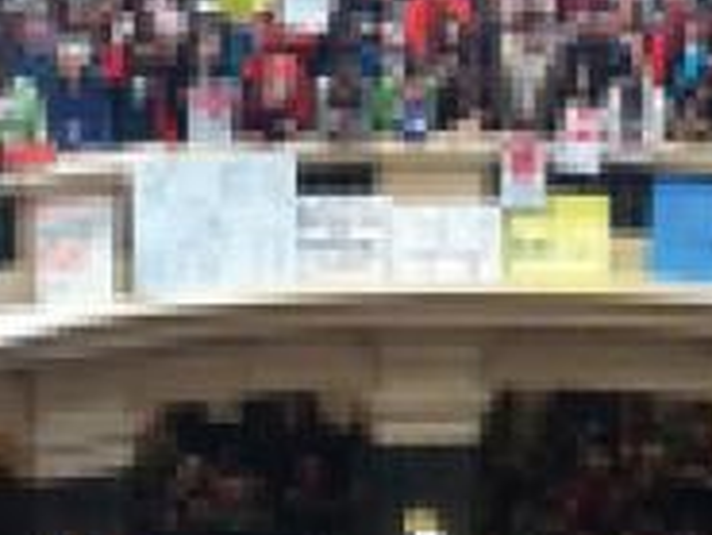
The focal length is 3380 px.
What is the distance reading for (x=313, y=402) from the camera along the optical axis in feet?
116

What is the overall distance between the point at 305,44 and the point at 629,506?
24.1 feet

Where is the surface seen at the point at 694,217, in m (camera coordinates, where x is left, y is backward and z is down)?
(-3.19, -31.82, -0.47)

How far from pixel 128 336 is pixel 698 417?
25.7 feet

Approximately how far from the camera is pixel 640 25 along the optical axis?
31.3 meters

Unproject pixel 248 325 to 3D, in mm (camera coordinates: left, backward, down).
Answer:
(1008, -31650, 539)

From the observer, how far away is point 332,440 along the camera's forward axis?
116 ft

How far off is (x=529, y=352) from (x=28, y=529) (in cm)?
519

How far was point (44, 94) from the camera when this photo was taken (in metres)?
30.1

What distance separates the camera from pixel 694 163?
104 feet

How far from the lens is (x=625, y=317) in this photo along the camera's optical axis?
3221 cm

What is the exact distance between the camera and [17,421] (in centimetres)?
3145

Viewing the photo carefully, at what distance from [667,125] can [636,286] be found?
1.65m

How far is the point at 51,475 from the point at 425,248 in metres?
4.11

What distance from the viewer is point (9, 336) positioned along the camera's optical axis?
1176 inches

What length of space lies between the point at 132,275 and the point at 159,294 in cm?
30

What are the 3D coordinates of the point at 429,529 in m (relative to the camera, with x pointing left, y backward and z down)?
(-0.73, -33.57, 2.59)

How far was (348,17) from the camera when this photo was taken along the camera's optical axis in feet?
103
